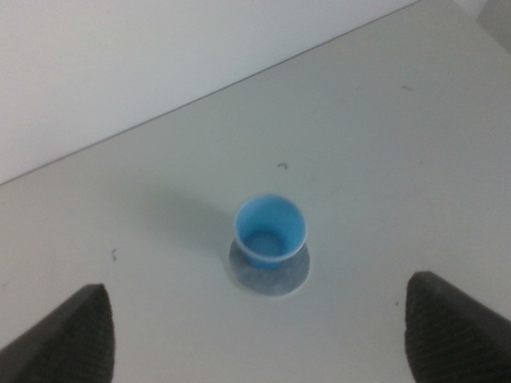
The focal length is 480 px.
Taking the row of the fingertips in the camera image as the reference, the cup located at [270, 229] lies above it.
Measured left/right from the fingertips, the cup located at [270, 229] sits 2 cm right.
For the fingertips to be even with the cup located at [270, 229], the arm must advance 40 cm.
